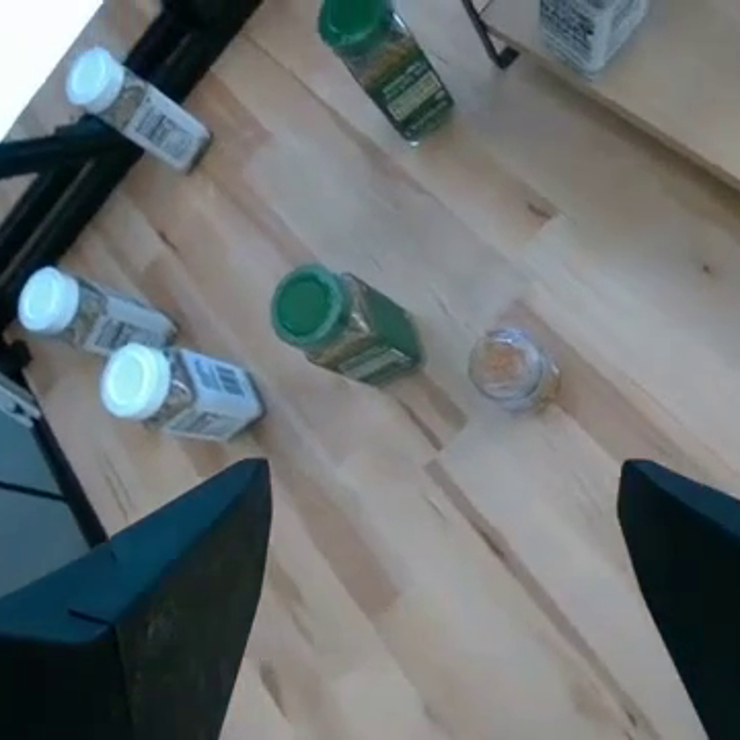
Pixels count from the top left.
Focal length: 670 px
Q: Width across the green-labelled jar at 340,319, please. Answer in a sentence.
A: The breadth of the green-labelled jar at 340,319 is about 5.5cm.
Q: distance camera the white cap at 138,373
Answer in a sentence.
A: The white cap at 138,373 appears at a camera distance of 40.0cm.
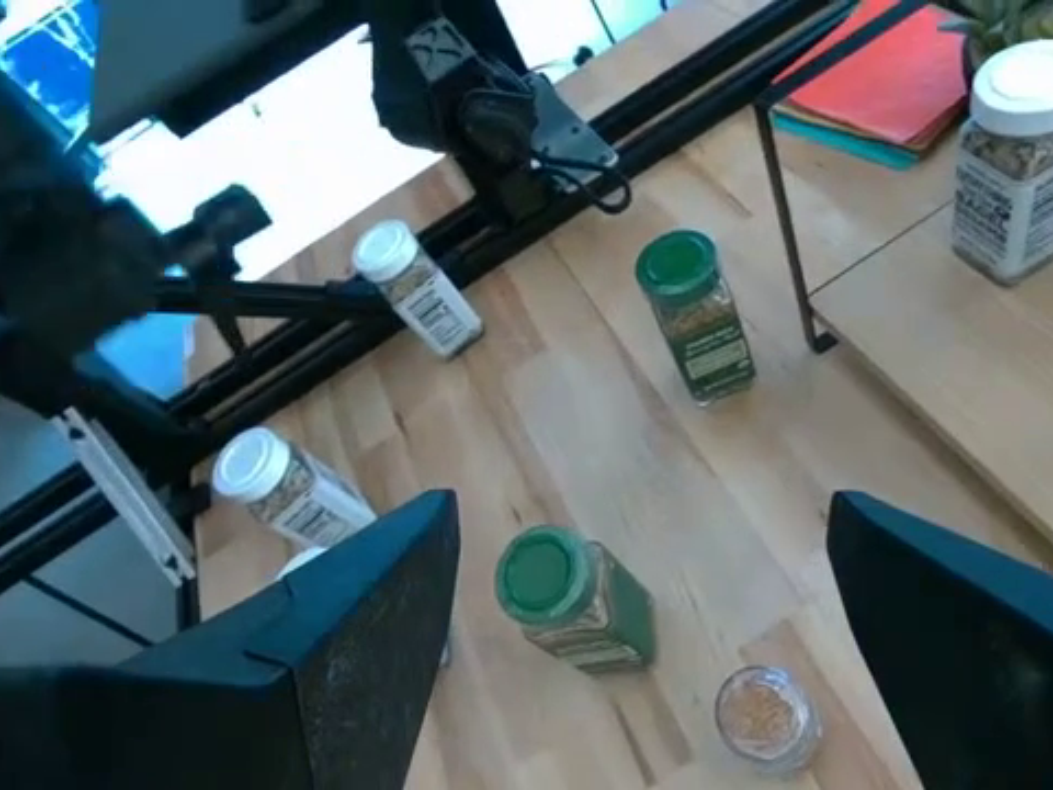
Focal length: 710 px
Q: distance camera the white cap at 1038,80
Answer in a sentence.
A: The white cap at 1038,80 appears at a camera distance of 28.9cm.
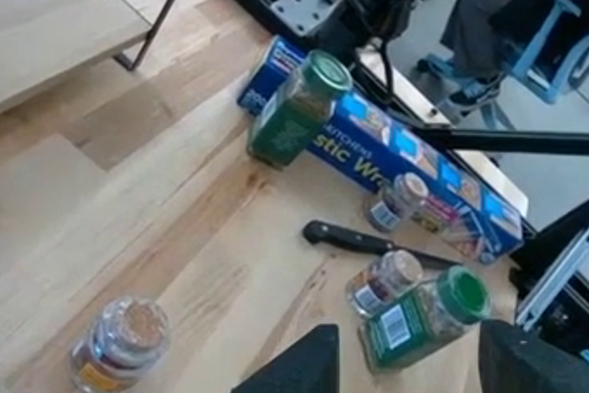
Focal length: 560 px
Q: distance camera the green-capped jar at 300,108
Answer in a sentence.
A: The green-capped jar at 300,108 appears at a camera distance of 47.1cm.
